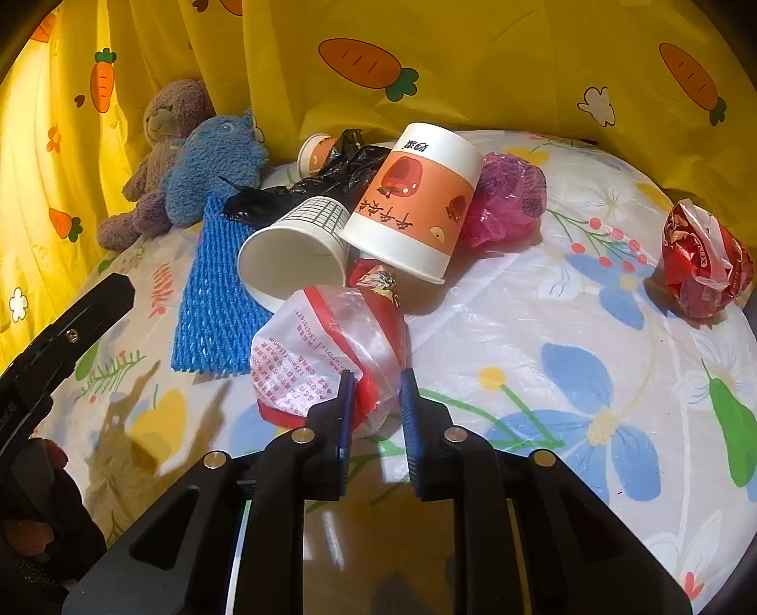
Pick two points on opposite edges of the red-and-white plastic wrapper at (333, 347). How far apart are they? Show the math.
Actual size ≈ 7.0 cm
Endpoints: (251, 347), (406, 347)
Size in pixels = 406 - 251 = 155 px
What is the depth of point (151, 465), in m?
0.129
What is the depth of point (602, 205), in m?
0.207
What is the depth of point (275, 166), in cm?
43.7
